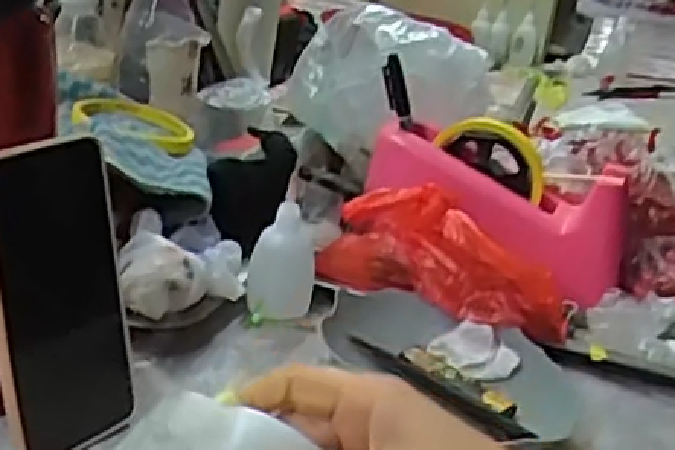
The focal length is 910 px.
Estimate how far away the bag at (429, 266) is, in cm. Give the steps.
Edge pixels: (318, 255), (568, 328)
Real size: about 17.4 cm
Apparent size = sqrt((568 - 318)^2 + (328 - 255)^2) = 260 px
Distance from the camera = focal length * real size / apparent size = 910 * 17.4 / 260 = 60.9 cm
